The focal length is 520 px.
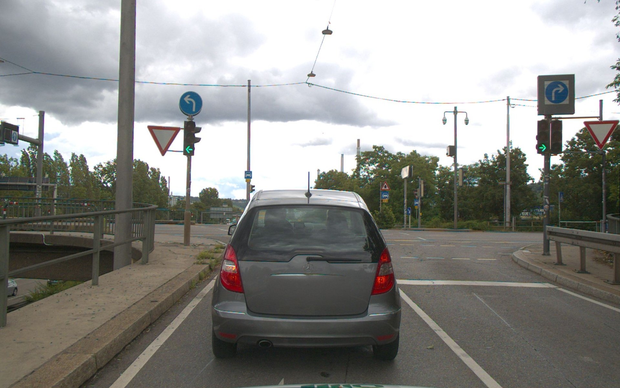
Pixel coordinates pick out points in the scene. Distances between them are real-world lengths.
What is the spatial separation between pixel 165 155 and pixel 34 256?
6.33 meters

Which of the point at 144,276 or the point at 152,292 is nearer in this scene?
the point at 152,292

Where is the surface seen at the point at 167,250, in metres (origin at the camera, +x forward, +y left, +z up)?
(12.38, 3.50, -1.34)

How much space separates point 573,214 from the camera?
44834 millimetres

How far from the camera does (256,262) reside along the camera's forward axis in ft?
14.6

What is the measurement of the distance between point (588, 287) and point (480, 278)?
1934 millimetres

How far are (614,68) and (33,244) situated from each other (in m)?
19.5

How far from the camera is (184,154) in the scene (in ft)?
44.1

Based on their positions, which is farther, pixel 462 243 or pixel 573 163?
pixel 573 163

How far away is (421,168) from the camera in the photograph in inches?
2075

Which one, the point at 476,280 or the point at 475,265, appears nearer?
the point at 476,280

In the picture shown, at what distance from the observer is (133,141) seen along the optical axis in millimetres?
9958

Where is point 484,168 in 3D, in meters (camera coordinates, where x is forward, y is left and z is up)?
(50.19, -16.31, 2.03)

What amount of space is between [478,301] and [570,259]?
20.2 ft

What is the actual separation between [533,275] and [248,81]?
1468 inches

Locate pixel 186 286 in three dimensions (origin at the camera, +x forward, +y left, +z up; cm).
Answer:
(778, 192, -136)

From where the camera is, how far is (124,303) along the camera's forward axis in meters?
6.34

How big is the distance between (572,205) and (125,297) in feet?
170

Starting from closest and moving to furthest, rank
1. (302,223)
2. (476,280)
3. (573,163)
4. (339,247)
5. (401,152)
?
1. (339,247)
2. (302,223)
3. (476,280)
4. (573,163)
5. (401,152)

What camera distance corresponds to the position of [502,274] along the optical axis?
10.9 metres

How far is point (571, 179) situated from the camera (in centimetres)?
5085

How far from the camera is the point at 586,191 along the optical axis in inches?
1645

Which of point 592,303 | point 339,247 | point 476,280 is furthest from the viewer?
point 476,280
